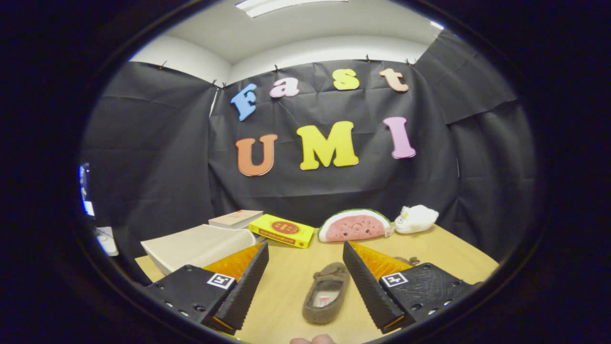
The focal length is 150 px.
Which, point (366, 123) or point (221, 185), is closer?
point (366, 123)

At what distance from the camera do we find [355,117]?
895 millimetres

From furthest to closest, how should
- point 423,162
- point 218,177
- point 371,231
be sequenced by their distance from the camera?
point 218,177 → point 423,162 → point 371,231

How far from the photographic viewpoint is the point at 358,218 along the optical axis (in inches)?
22.69

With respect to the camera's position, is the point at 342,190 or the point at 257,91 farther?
the point at 257,91

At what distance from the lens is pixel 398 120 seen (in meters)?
0.82

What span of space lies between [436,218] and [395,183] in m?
0.41

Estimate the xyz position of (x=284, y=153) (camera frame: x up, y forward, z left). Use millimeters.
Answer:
(156, 980, 164)

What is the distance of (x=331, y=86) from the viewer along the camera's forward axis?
91.8 cm

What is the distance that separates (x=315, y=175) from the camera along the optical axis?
0.93 meters

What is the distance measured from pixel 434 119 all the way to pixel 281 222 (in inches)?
48.01

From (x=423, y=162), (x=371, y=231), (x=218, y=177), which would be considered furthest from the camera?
(x=218, y=177)

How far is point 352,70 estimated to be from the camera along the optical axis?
88.5 centimetres

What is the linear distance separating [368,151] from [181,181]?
1291 mm

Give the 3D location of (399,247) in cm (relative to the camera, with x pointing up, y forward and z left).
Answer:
(-31.0, 42.9, -33.0)

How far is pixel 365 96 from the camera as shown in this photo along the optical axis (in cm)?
87.8

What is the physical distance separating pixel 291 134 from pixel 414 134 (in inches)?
32.31

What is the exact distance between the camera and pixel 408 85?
2.562ft

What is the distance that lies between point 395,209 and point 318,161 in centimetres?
60.2

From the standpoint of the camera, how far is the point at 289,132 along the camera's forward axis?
0.98 m

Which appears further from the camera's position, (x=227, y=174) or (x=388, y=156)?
(x=227, y=174)

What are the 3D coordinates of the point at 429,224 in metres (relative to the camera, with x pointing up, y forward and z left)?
(-0.245, 0.470, -0.509)

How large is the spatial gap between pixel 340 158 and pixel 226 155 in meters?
0.83
